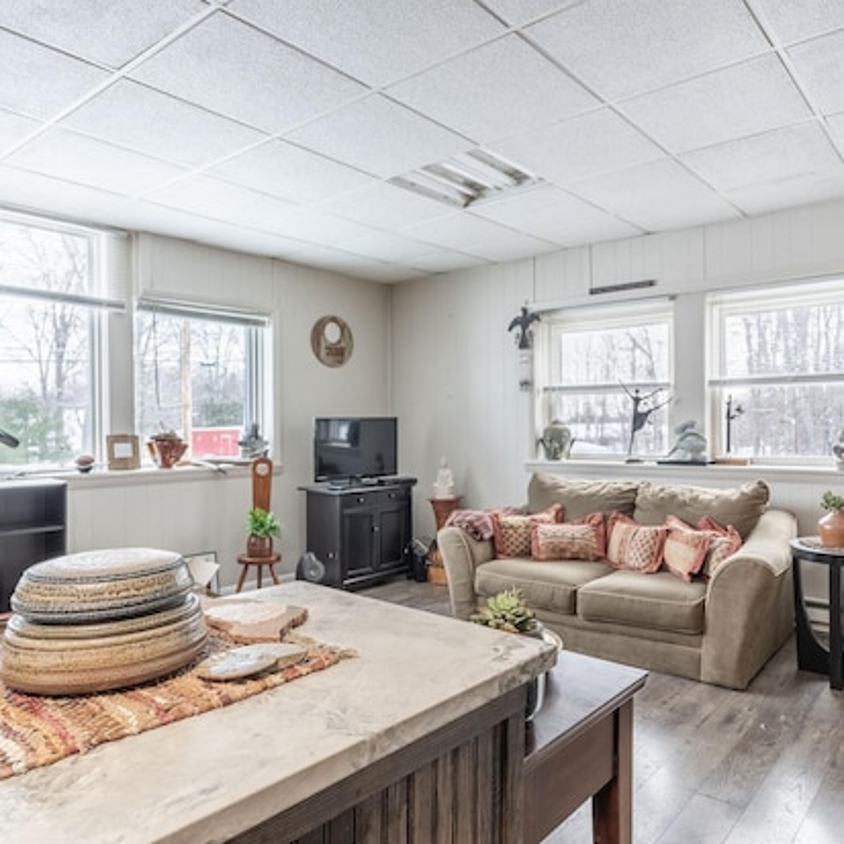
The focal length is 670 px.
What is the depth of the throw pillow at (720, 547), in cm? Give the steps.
Edges: (708, 516), (709, 578)
Physical size ≈ 32.1 cm
Size in the image = √((709 - 708)² + (578 - 516)²) = 62 px
Distance = focal length · physical size / size in the image = 670 · 32.1 / 62 = 346.9 cm
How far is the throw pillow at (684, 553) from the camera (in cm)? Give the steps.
Edges: (701, 529), (682, 580)
Physical size ≈ 28.4 cm
Size in the image = √((701 - 682)² + (580 - 529)²) = 54 px
Distance = focal length · physical size / size in the image = 670 · 28.4 / 54 = 352.4 cm
